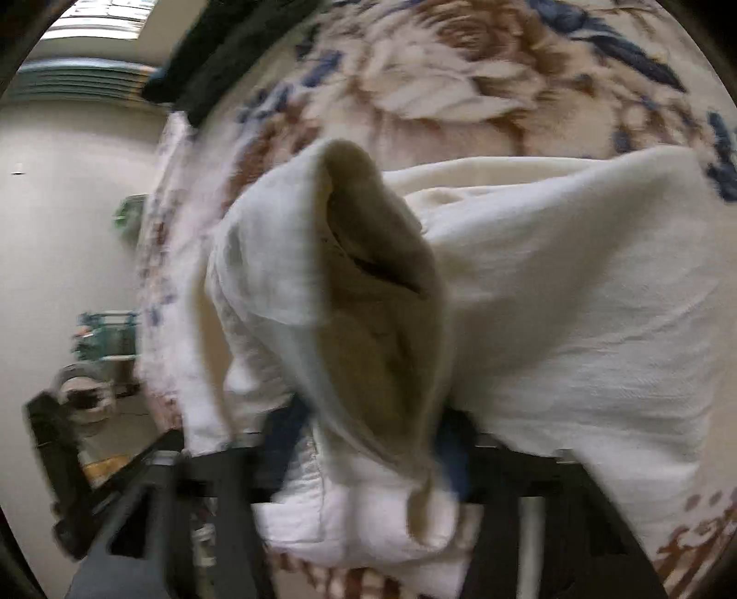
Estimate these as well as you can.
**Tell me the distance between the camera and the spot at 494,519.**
43 millimeters

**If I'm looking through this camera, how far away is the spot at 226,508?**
45 millimeters

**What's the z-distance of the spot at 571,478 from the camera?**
45 millimeters

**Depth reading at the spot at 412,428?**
82 millimeters

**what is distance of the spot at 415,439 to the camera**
82 millimeters

